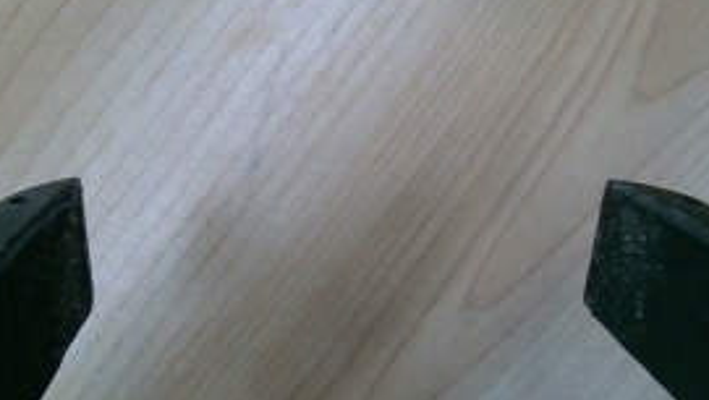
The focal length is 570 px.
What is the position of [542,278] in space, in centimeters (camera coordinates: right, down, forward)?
(4.1, 1.7, 13.2)

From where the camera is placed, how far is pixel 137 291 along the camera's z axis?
0.422 feet

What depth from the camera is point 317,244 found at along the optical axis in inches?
5.15

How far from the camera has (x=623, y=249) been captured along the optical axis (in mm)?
93

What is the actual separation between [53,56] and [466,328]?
116 mm

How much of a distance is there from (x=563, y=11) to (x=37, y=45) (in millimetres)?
122

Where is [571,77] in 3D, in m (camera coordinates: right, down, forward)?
(0.047, -0.027, 0.132)

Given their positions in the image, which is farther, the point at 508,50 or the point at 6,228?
the point at 508,50

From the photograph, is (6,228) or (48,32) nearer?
(6,228)

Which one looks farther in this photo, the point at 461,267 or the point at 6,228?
the point at 461,267

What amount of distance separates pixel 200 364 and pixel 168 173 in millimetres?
45

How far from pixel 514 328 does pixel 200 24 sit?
0.100 m

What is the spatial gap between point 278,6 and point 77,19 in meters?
0.049

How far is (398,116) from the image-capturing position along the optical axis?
13.1cm

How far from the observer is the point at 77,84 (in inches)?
5.06

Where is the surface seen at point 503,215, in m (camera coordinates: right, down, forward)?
(0.033, 0.003, 0.132)

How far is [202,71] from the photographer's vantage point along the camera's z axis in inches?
5.10

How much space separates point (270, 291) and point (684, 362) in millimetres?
79

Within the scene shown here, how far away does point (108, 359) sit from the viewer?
12.8 centimetres

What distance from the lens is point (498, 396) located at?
5.20 inches

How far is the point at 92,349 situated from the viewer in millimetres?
128
